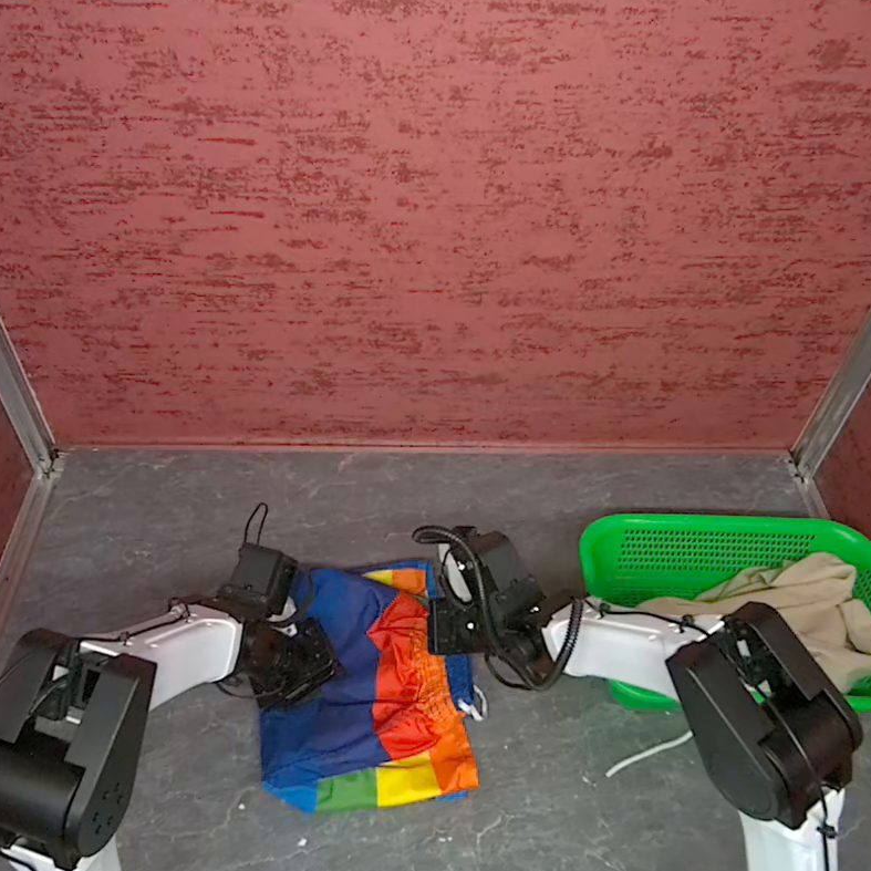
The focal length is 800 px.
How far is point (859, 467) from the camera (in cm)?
116.2
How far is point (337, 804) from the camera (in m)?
0.86
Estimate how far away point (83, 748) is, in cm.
49.9
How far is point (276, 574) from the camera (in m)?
0.82
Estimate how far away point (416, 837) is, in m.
0.87
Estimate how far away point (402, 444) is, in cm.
126.8
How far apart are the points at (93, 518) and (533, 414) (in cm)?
66.8
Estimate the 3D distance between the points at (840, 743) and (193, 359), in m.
0.92
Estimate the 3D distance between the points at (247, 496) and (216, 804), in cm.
45.8
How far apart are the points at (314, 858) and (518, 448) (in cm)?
69.8
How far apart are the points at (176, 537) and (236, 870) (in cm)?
47.3
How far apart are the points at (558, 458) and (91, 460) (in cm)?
72.1
